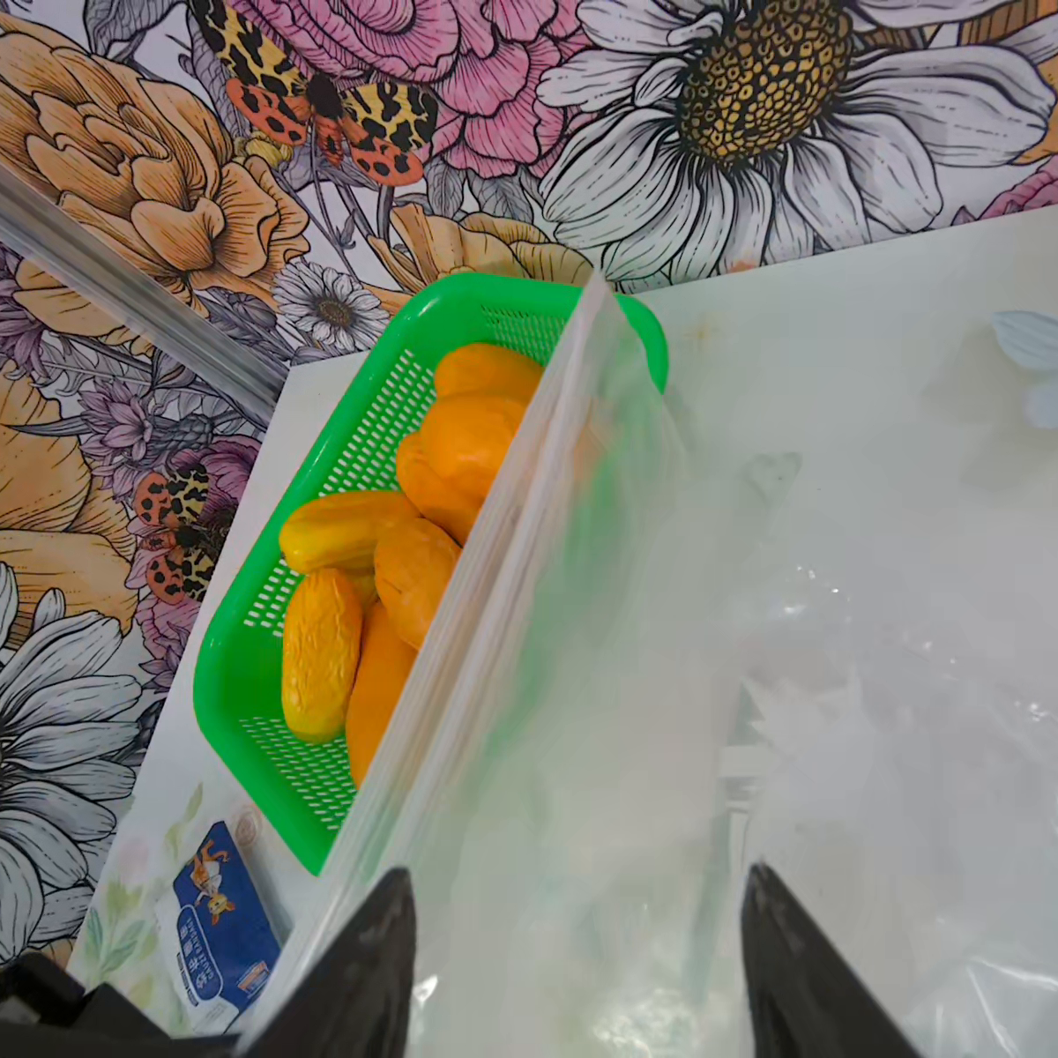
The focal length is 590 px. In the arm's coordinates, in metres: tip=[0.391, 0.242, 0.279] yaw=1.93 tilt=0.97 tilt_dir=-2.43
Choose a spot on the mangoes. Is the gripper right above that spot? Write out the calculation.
Mangoes: pixel (439, 457)
Spot straight below the gripper: (803, 855)
Gap right in the picture: about -0.185 m
Gap up in the picture: about 0.219 m
Picture right, in the arm's axes = (cos(yaw), sin(yaw)) = (cos(1.93), sin(1.93)) = (-0.352, 0.936)
Picture up, in the arm's axes = (-sin(yaw), cos(yaw)) = (-0.936, -0.352)
Move = gap right * picture right + gap up * picture up = -0.185 * (-0.352, 0.936) + 0.219 * (-0.936, -0.352) = (-0.140, -0.250) m
Goal = tip + move = (0.391, 0.242) + (-0.140, -0.250) = (0.251, -0.008) m
Distance to move = sqrt((-0.140)^2 + (-0.250)^2) = 0.287 m
Lined up (within 0.02 m)? 0.287 >= 0.02, so no
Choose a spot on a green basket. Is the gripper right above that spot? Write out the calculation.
Green basket: pixel (227, 670)
Spot straight below the gripper: (803, 855)
Gap right in the picture: about -0.382 m
Gap up in the picture: about 0.109 m
Picture right, in the arm's axes = (cos(yaw), sin(yaw)) = (cos(1.93), sin(1.93)) = (-0.352, 0.936)
Picture up, in the arm's axes = (-sin(yaw), cos(yaw)) = (-0.936, -0.352)
Move = gap right * picture right + gap up * picture up = -0.382 * (-0.352, 0.936) + 0.109 * (-0.936, -0.352) = (0.032, -0.396) m
Goal = tip + move = (0.391, 0.242) + (0.032, -0.396) = (0.423, -0.154) m
Distance to move = sqrt(0.032^2 + (-0.396)^2) = 0.397 m
Lined up (within 0.02 m)? 0.397 >= 0.02, so no
